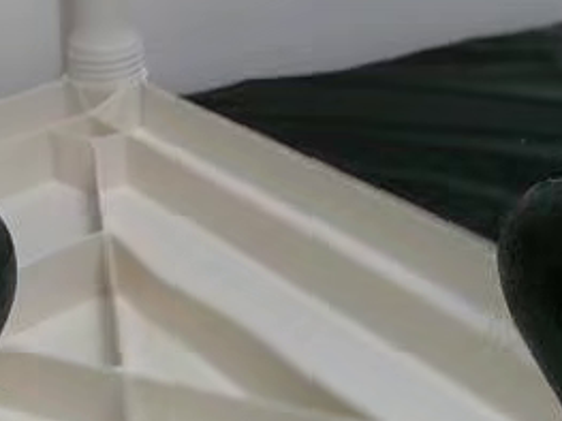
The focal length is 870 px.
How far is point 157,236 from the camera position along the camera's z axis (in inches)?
16.47

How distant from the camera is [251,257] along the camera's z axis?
1.345ft

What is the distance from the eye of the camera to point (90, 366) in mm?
329

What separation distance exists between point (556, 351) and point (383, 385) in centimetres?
25.3

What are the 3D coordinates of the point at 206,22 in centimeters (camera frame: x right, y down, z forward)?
(-4.9, -12.3, 54.7)

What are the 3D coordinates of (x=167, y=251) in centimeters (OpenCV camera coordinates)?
(-5.5, 1.8, 40.9)

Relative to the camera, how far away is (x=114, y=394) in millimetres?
318

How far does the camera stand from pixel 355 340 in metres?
0.363

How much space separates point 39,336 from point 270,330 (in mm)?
96

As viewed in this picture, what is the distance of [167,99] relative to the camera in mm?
486

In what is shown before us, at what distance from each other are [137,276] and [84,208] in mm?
66

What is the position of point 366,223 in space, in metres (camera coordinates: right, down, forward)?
(0.039, 0.005, 0.410)

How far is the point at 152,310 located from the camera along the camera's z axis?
367mm

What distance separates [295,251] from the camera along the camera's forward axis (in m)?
0.412

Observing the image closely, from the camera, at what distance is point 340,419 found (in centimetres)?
32.2
